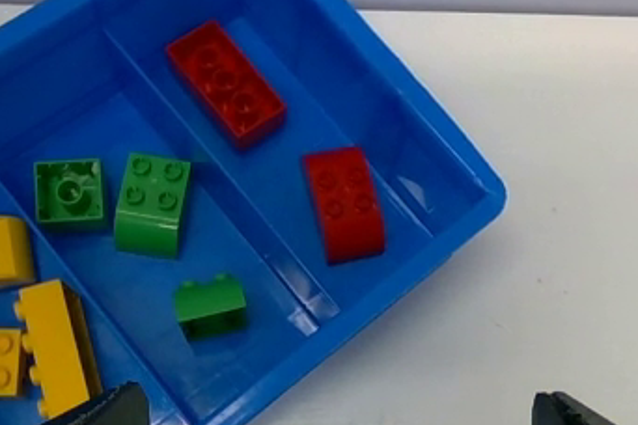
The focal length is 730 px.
What's the grasp width for the red lego @ (234, 92)?
A. 0.033 m B. 0.059 m
A.

What's the overall length of the red lego @ (234, 92)?
A. 0.036 m B. 0.019 m C. 0.069 m D. 0.010 m
C.

